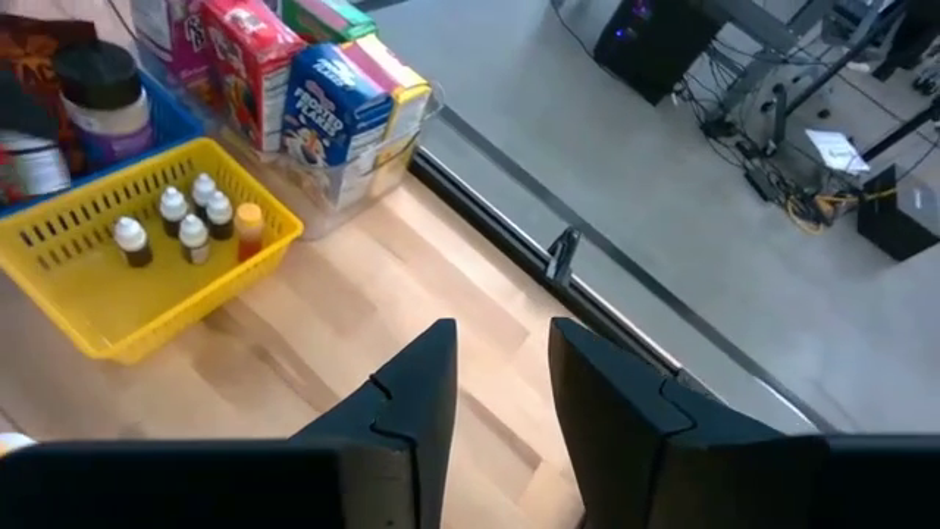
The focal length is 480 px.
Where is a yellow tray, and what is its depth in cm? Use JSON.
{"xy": [122, 307], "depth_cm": 33.3}
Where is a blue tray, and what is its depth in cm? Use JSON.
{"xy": [178, 127], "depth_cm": 37.3}
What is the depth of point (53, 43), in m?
0.306
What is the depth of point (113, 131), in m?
0.323
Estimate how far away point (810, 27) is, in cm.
245.3
